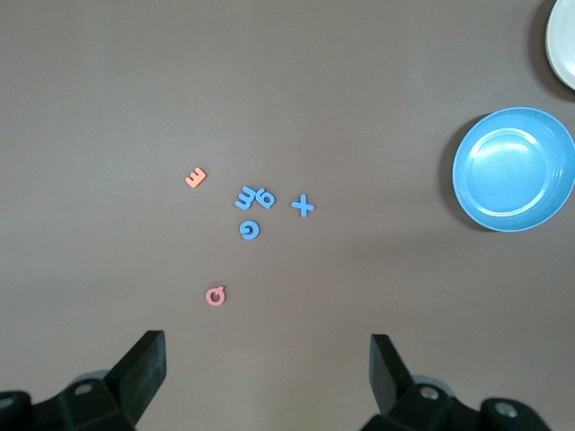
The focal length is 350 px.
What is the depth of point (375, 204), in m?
0.590
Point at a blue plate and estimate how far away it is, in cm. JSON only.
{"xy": [514, 165], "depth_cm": 57.1}
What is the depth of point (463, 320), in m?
0.613
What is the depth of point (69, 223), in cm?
60.5
